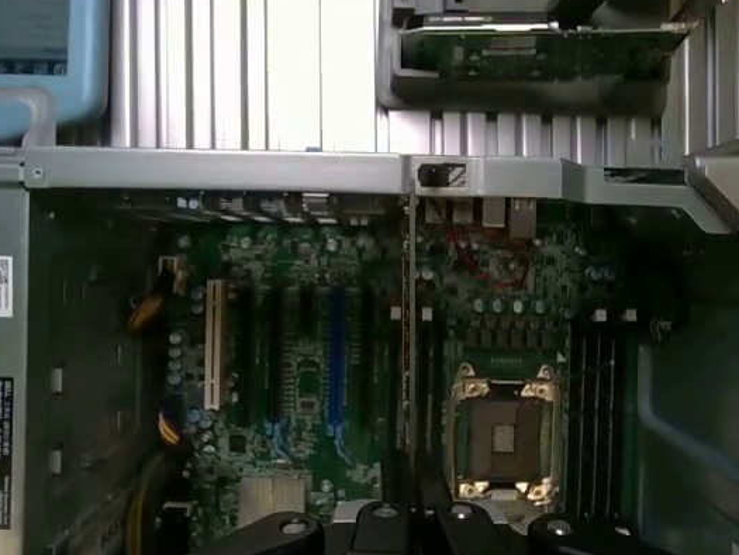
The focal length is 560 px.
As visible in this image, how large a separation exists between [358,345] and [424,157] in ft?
0.604

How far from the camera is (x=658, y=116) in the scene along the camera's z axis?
1.311 feet

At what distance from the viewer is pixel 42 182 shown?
226 mm

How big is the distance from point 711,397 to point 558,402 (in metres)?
0.098

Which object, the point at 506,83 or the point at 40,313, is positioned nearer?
the point at 40,313

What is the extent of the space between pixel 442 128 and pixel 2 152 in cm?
27.3

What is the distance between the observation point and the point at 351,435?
0.385 meters

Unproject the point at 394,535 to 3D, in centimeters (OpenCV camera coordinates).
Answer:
(0.5, 4.6, 9.9)

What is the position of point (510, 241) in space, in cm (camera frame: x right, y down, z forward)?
(9.7, -2.5, 38.1)

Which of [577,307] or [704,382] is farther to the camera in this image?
[577,307]

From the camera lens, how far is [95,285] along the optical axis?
290mm

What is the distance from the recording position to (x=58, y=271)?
0.254m

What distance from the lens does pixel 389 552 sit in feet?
0.305

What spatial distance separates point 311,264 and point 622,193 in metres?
0.206

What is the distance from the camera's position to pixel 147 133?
1.279 ft

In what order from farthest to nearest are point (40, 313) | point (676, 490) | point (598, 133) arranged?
point (598, 133), point (676, 490), point (40, 313)

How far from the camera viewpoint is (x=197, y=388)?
1.244 feet

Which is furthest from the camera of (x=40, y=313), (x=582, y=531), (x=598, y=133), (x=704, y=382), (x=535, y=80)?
(x=598, y=133)

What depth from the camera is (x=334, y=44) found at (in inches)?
15.48

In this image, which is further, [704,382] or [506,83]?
[506,83]

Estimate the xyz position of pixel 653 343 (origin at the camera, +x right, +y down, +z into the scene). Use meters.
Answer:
(0.190, 0.044, 0.371)

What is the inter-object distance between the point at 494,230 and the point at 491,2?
0.533 feet

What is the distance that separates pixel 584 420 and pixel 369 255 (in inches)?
7.37
